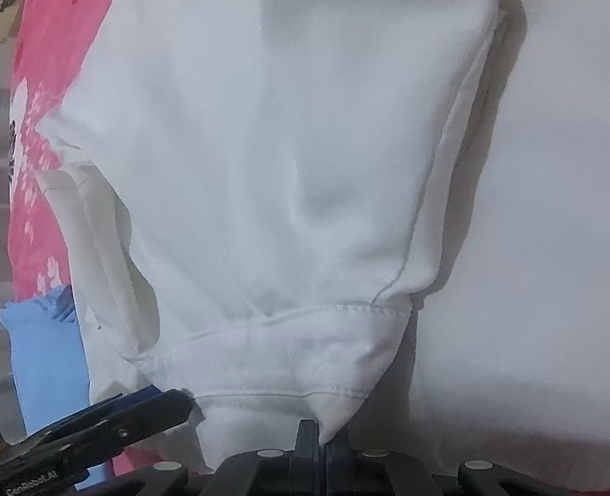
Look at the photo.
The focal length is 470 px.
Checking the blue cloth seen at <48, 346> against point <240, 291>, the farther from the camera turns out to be the blue cloth seen at <48, 346>.
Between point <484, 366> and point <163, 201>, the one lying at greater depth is point <163, 201>.
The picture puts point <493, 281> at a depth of 131 mm.
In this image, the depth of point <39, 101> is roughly 513 mm.
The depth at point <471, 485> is 73 mm.
